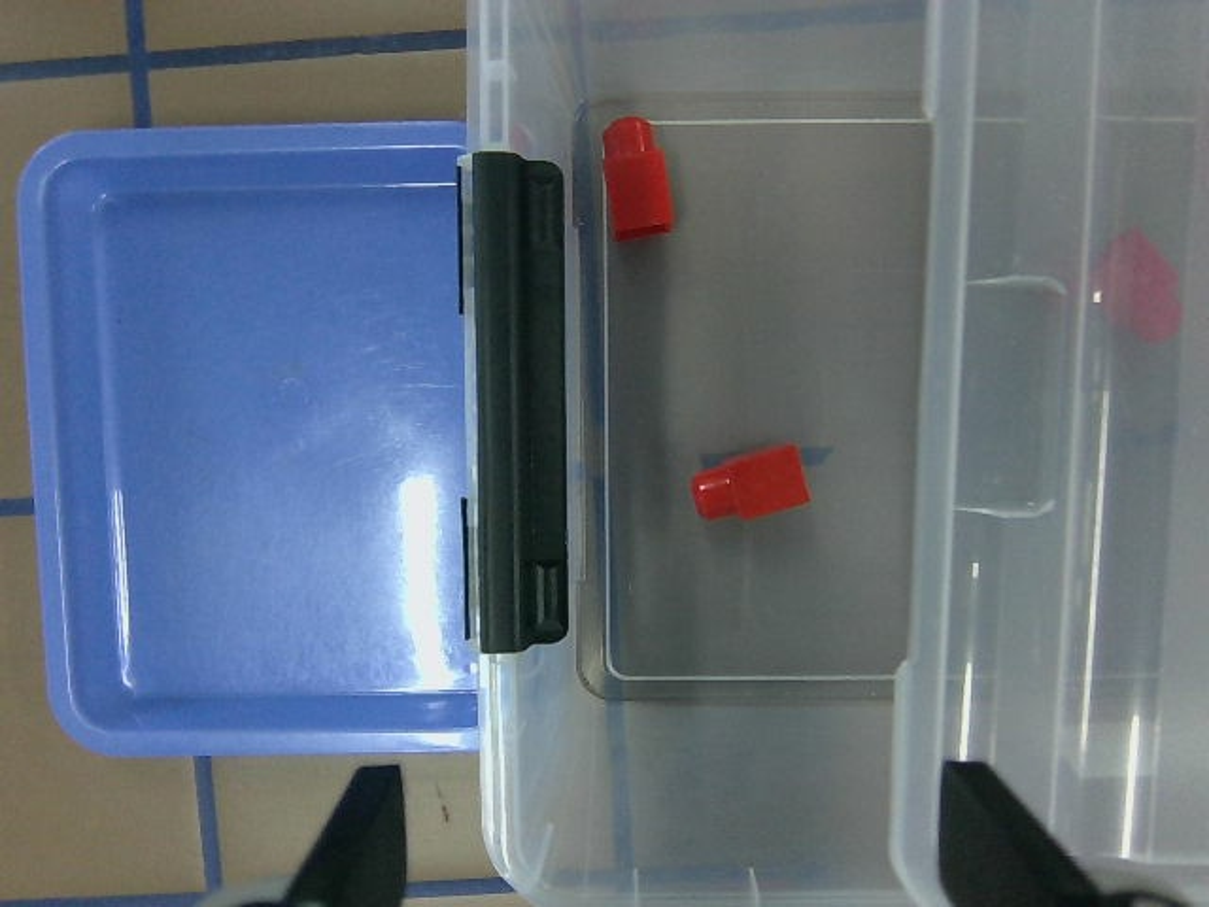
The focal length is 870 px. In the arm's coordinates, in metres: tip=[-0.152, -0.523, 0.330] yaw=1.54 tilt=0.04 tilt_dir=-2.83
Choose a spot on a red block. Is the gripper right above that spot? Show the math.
Red block: at (762, 482)
Spot straight below the gripper: (640, 520)
Error right in the picture ≈ 0.062 m
Error up in the picture ≈ 0.025 m
Picture right, in the arm's axes = (cos(yaw), sin(yaw)) = (cos(1.54), sin(1.54)) = (0.031, 1.000)
Picture up, in the arm's axes = (-sin(yaw), cos(yaw)) = (-1.000, 0.031)
Move = error right · picture right + error up · picture up = 0.062 · (0.031, 1.000) + 0.025 · (-1.000, 0.031) = (-0.023, 0.063) m
New position = tip + move = (-0.152, -0.523) + (-0.023, 0.063) = (-0.175, -0.460) m
Length of the move = √((-0.023)² + 0.063²) = 0.067 m
Lined up (within 0.02 m)? 0.067 ≥ 0.02, so no
